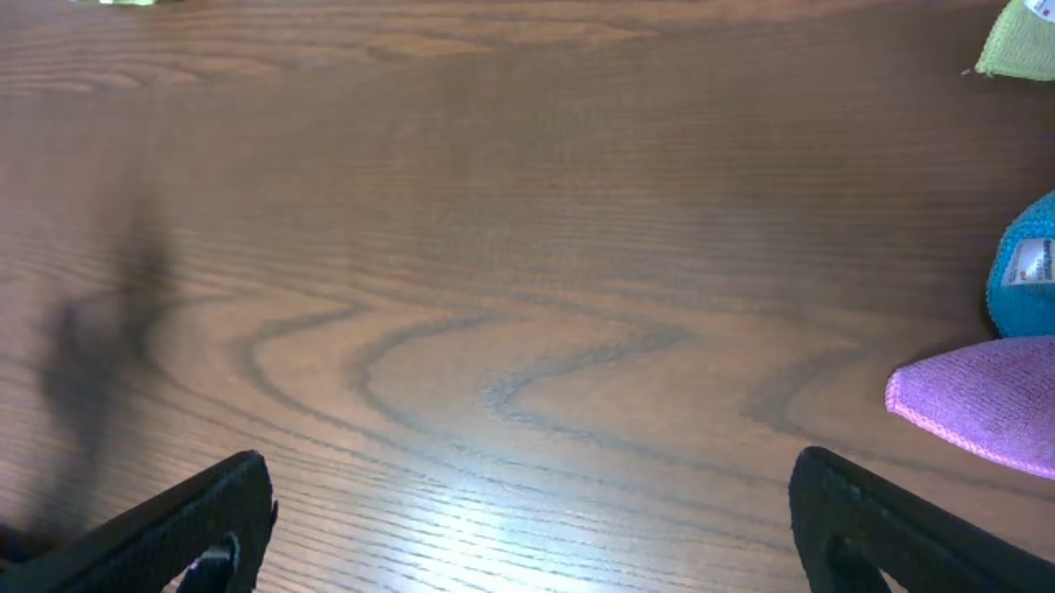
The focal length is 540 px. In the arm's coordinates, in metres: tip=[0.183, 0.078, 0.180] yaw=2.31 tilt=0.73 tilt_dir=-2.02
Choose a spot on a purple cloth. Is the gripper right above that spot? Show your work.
Purple cloth: at (973, 394)
Where the gripper would land: (644, 450)
Offset right in the image ≈ 0.137 m
Offset up in the image ≈ 0.025 m
Image right, in the arm's axes = (cos(yaw), sin(yaw)) = (cos(2.31), sin(2.31)) = (-0.674, 0.739)
Image up, in the arm's axes = (-sin(yaw), cos(yaw)) = (-0.739, -0.674)
Move = offset right × image right + offset up × image up = 0.137 × (-0.674, 0.739) + 0.025 × (-0.739, -0.674) = (-0.111, 0.084) m
Goal = tip + move = (0.183, 0.078) + (-0.111, 0.084) = (0.072, 0.162) m
Distance to move = √((-0.111)² + 0.084²) = 0.139 m
Lined up (within 0.02 m)? 0.139 ≥ 0.02, so no
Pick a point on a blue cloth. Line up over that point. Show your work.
Blue cloth: at (1019, 303)
Where the gripper would land: (644, 450)
Offset right in the image ≈ 0.162 m
Offset up in the image ≈ 0.065 m
Image right, in the arm's axes = (cos(yaw), sin(yaw)) = (cos(2.31), sin(2.31)) = (-0.674, 0.739)
Image up, in the arm's axes = (-sin(yaw), cos(yaw)) = (-0.739, -0.674)
Move = offset right × image right + offset up × image up = 0.162 × (-0.674, 0.739) + 0.065 × (-0.739, -0.674) = (-0.157, 0.076) m
Goal = tip + move = (0.183, 0.078) + (-0.157, 0.076) = (0.026, 0.154) m
Distance to move = √((-0.157)² + 0.076²) = 0.174 m
Lined up to begin with (within 0.02 m)? 0.174 ≥ 0.02, so no
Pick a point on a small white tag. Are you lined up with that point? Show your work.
Small white tag: at (1031, 257)
Where the gripper would land: (644, 450)
Offset right in the image ≈ 0.168 m
Offset up in the image ≈ 0.084 m
Image right, in the arm's axes = (cos(yaw), sin(yaw)) = (cos(2.31), sin(2.31)) = (-0.674, 0.739)
Image up, in the arm's axes = (-sin(yaw), cos(yaw)) = (-0.739, -0.674)
Move = offset right × image right + offset up × image up = 0.168 × (-0.674, 0.739) + 0.084 × (-0.739, -0.674) = (-0.175, 0.068) m
Goal = tip + move = (0.183, 0.078) + (-0.175, 0.068) = (0.008, 0.146) m
Distance to move = √((-0.175)² + 0.068²) = 0.188 m
Lined up (within 0.02 m)? 0.188 ≥ 0.02, so no
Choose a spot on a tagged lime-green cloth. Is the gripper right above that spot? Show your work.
Tagged lime-green cloth: at (1019, 46)
Where the gripper would land: (644, 450)
Offset right in the image ≈ 0.176 m
Offset up in the image ≈ 0.180 m
Image right, in the arm's axes = (cos(yaw), sin(yaw)) = (cos(2.31), sin(2.31)) = (-0.674, 0.739)
Image up, in the arm's axes = (-sin(yaw), cos(yaw)) = (-0.739, -0.674)
Move = offset right × image right + offset up × image up = 0.176 × (-0.674, 0.739) + 0.180 × (-0.739, -0.674) = (-0.252, 0.009) m
Goal = tip + move = (0.183, 0.078) + (-0.252, 0.009) = (-0.069, 0.087) m
Distance to move = √((-0.252)² + 0.009²) = 0.252 m
Lined up (within 0.02 m)? 0.252 ≥ 0.02, so no
